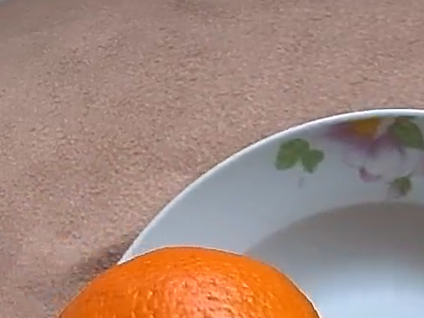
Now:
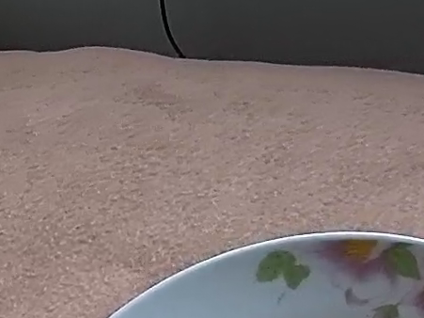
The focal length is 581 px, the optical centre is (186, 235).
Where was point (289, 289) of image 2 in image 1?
[307, 173]
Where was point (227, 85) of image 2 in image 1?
out of view
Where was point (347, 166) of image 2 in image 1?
[370, 43]
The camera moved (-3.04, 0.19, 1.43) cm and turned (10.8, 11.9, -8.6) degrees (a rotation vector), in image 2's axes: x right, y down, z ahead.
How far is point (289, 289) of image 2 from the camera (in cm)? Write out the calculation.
Same point in image 1: (307, 173)
Lens distortion: small
With the camera's turn undone = (307, 173) rotated by (-10.8, -11.9, 8.6) degrees = (184, 292)
Disparity in x = 184 - 289 = -105 px
Pixels from centre = 184 - 186 = -2 px
Depth = (focal length * move right - pixels from centre * move ahead) / disparity = (581 * (-3.04) - (-2) * 1.43) / (-105) = (-1766.24 - (-2.86)) / (-105) = -1763.38 / (-105) = 16.8 cm
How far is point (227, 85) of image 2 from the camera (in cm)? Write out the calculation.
Same point in image 1: out of view, so can't triangulate
Depth by eye ≈ 27.6 cm
